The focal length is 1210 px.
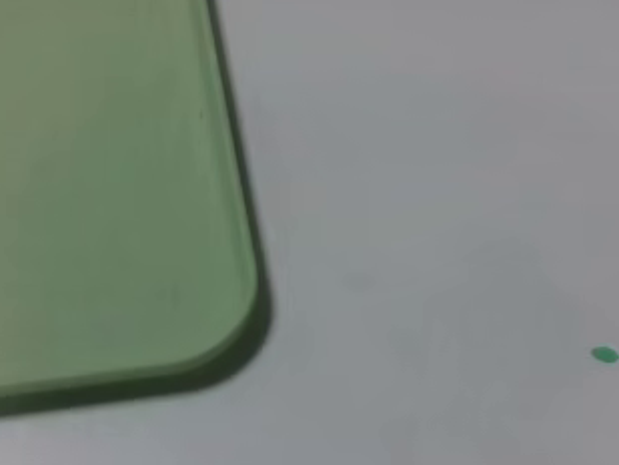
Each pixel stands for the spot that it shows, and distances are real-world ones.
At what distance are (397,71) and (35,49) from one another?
0.450 feet

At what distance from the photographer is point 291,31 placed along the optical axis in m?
0.48

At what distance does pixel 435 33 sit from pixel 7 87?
0.17 m

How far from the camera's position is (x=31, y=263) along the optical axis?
0.41 m

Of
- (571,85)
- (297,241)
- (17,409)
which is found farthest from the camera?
(571,85)

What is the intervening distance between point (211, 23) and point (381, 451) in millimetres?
188

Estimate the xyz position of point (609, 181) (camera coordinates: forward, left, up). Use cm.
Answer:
(44.3, -10.8, 1.8)

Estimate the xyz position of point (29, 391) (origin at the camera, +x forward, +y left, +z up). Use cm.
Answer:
(38.1, 8.9, -5.0)

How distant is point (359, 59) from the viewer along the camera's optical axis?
47.0cm

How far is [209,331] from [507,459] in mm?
103

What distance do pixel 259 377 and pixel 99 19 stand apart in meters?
0.16

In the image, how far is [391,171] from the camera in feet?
1.45

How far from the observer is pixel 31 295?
399 mm

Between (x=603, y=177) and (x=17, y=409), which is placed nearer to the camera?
(x=17, y=409)

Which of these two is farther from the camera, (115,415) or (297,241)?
(297,241)

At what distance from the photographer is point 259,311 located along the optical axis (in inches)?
15.88

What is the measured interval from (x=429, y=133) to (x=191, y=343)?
0.411 ft

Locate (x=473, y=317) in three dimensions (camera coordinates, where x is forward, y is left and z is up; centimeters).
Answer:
(40.9, -5.5, -2.9)

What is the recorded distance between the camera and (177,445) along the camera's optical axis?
37.6cm

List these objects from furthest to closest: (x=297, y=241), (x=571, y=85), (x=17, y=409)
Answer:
(x=571, y=85) → (x=297, y=241) → (x=17, y=409)

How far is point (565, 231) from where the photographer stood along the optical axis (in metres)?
0.43

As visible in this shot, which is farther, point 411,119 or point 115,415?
point 411,119

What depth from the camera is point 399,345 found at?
0.40 meters
